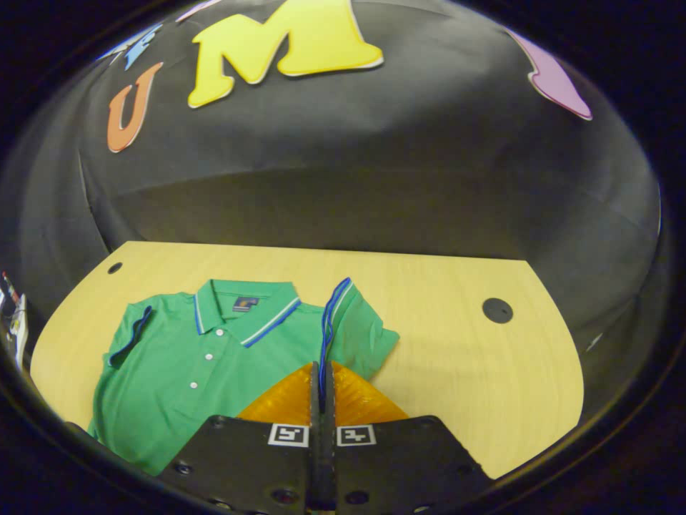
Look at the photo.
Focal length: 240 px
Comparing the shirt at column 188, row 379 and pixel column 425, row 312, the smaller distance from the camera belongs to the shirt at column 188, row 379.
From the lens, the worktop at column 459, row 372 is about eight inches away.
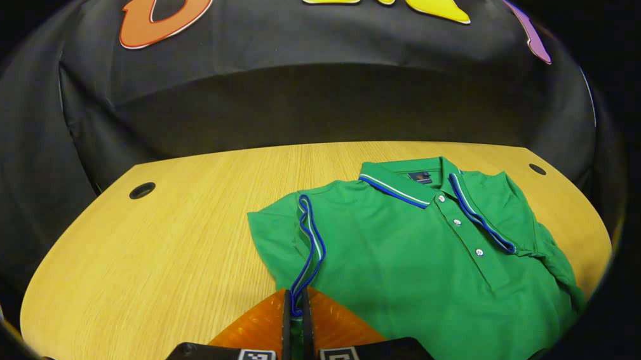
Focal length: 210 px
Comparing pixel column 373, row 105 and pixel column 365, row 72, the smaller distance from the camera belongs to pixel column 365, row 72.
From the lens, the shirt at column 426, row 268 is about five inches away.
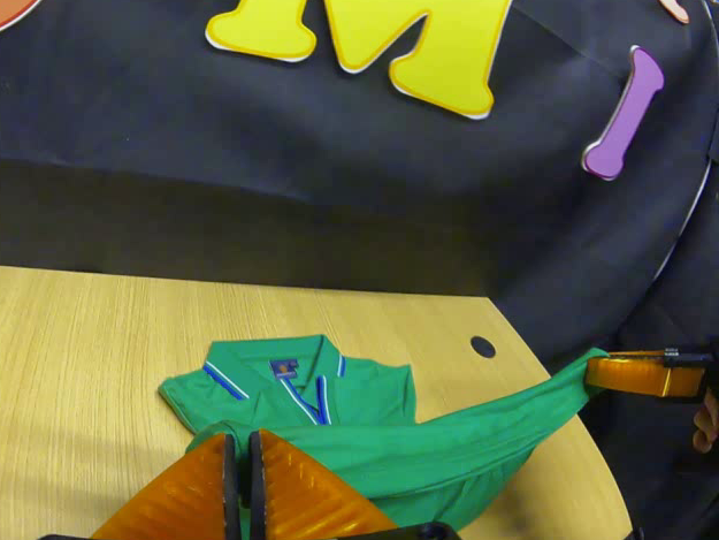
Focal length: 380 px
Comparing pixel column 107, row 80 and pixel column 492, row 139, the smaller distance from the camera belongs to pixel column 107, row 80.
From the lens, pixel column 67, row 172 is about eleven inches away.
